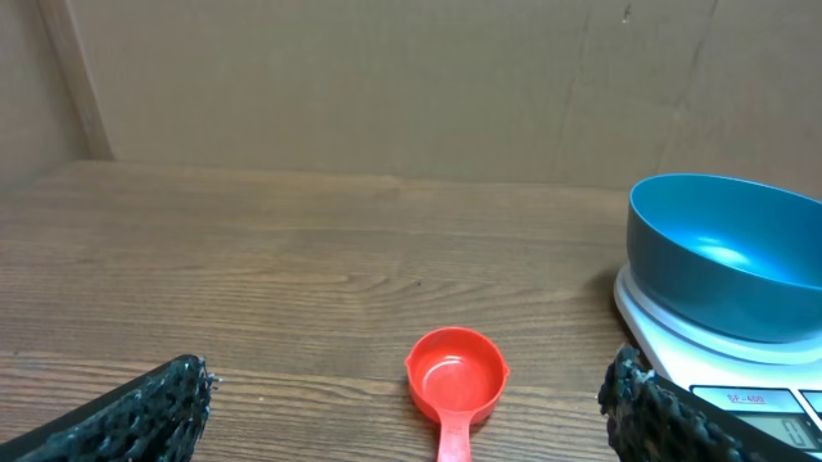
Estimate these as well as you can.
Would the part of the white scale at 758,379 survive a crop that discards the right half of the image?
No.
If only the left half of the picture were kept, would the blue bowl at 723,231 be cropped out?
Yes.
